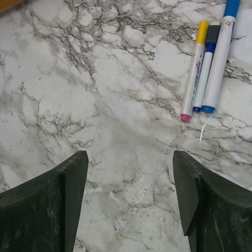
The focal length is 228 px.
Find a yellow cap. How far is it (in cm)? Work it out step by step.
Pixel: (202, 31)
Edges: (199, 43), (204, 20)
Size in the image = √((204 − 199)² + (43 − 20)²) = 24 px
Physical size ≈ 2.9 cm
Distance from the camera = focal length × physical size ÷ size in the image = 228 × 2.9 ÷ 24 = 27.5 cm
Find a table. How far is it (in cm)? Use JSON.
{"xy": [48, 105], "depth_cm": 34.4}
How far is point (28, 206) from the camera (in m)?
0.069
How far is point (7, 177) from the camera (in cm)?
34.9
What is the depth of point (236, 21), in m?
0.267
